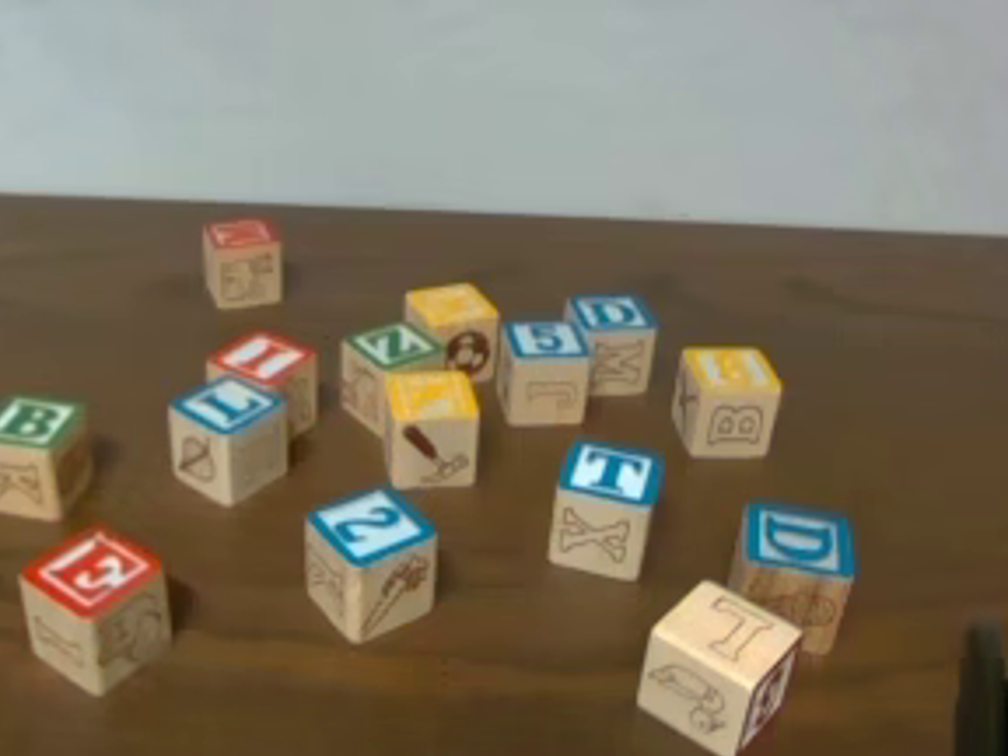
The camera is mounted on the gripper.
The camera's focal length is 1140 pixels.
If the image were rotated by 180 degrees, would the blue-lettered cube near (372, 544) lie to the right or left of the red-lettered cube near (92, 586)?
left
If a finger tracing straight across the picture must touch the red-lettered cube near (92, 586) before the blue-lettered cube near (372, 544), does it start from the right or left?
left
